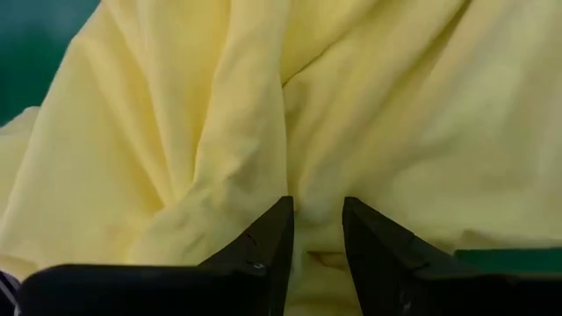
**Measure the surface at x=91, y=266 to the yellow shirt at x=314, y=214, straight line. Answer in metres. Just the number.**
0.082

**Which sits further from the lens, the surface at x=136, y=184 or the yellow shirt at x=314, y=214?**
surface at x=136, y=184

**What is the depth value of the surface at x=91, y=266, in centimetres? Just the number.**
3.6

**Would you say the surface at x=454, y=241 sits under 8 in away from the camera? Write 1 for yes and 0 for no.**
1

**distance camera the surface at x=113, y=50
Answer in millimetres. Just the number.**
127

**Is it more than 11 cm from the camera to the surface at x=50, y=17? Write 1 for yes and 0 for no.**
1

